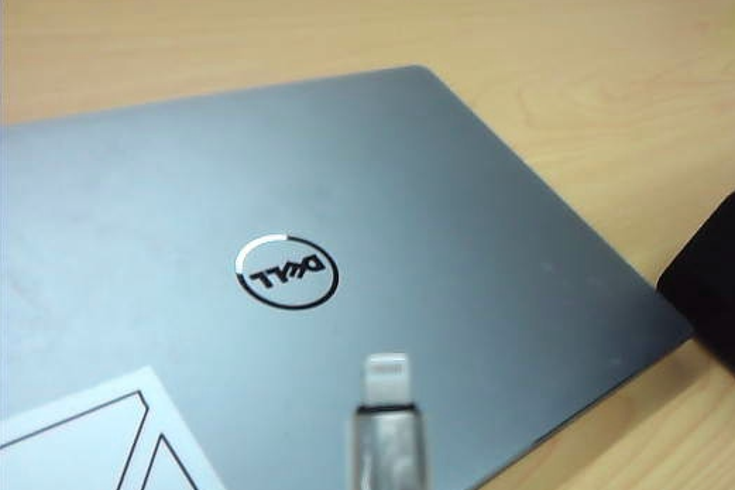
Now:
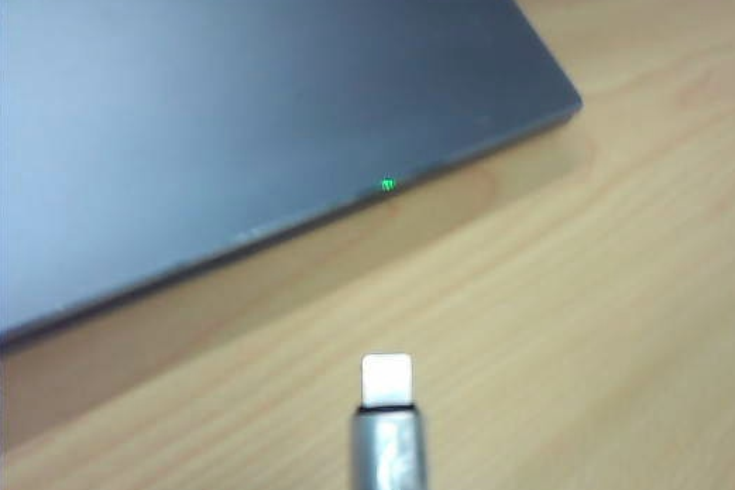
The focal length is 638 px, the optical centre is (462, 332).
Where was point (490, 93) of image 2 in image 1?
[617, 336]
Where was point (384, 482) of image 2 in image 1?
moved
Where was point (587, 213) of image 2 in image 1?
[714, 416]
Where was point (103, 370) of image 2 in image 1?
out of view
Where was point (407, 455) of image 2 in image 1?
moved
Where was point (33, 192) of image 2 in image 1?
[327, 481]
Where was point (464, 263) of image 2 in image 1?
[618, 478]
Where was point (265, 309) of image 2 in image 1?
out of view
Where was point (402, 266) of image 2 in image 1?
[569, 488]
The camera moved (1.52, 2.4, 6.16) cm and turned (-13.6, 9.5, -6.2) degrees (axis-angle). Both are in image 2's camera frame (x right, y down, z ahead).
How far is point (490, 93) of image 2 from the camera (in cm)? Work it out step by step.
In image 1: (617, 336)
Lens distortion: small
With the camera's turn undone = (617, 336) rotated by (13.6, -9.5, 6.2) degrees = (517, 195)
Shift in y = 195 − 93 = 102 px
Pixels from centre = 195 − 332 = -137 px
Depth = (focal length × move down − pixels from centre × move ahead) ÷ shift = (638 × 2.4 − (-137) × 6.16) ÷ 102 = (1531.2 − (-843.92)) ÷ 102 = 2375.12 ÷ 102 = 23.3 cm
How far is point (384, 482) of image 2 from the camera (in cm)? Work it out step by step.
In image 1: it moved, so can't triangulate
Estimated depth ≈ 8.4 cm
